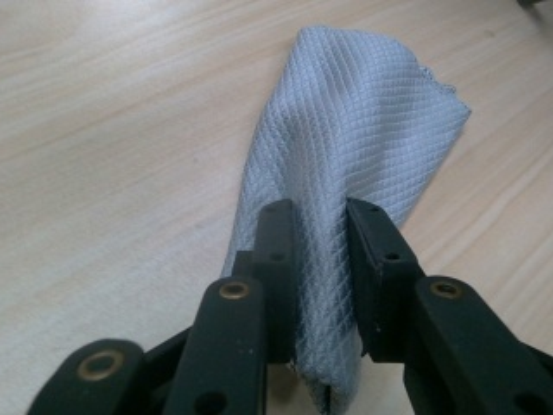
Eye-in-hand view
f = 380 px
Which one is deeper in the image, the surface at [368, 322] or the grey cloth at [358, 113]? the grey cloth at [358, 113]
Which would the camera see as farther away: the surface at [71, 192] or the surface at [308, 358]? the surface at [71, 192]
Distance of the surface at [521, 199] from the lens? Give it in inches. 6.2 in
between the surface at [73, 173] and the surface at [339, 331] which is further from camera the surface at [73, 173]
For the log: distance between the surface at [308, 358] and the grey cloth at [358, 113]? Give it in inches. 2.6 in
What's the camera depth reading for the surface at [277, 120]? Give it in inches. 4.5 in
